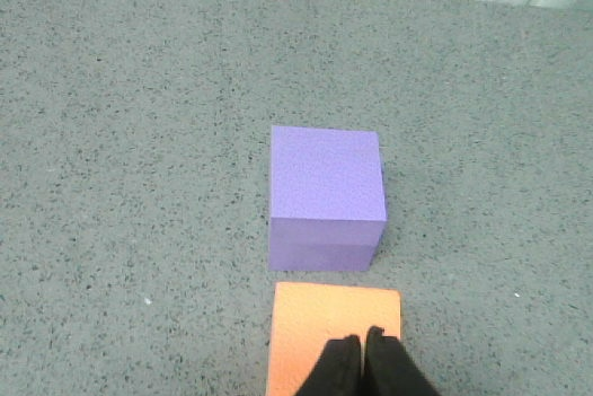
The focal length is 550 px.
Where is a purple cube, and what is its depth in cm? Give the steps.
Pixel: (327, 179)
Endpoints: (328, 129), (328, 270)
Span in the image = 270 − 129 = 141 px
Physical span ≈ 8.3 cm
Distance = focal length × physical span / span in the image = 550 × 8.3 / 141 = 32.4 cm
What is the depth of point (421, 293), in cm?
34.2
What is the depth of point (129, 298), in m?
0.310
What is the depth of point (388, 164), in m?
0.388
